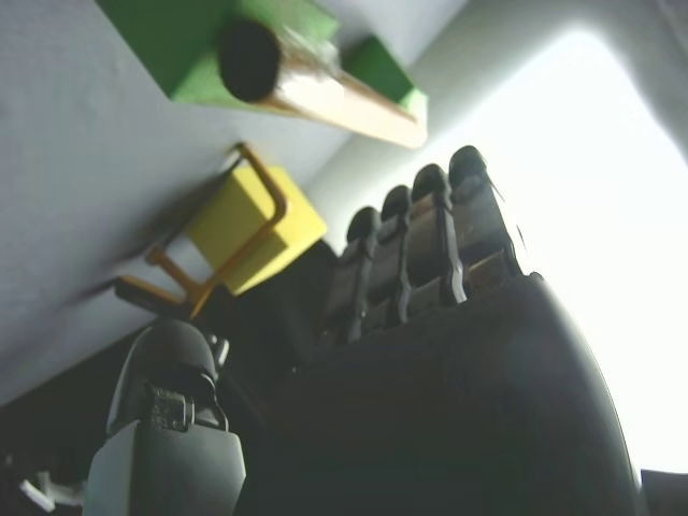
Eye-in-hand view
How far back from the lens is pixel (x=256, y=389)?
About 88.7cm.
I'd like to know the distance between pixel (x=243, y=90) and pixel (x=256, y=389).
About 86.4cm.
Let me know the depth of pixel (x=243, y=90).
About 13.6cm.
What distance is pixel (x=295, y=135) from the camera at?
About 45.5cm.
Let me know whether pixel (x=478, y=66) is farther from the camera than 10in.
Yes.
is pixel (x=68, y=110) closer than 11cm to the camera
No.
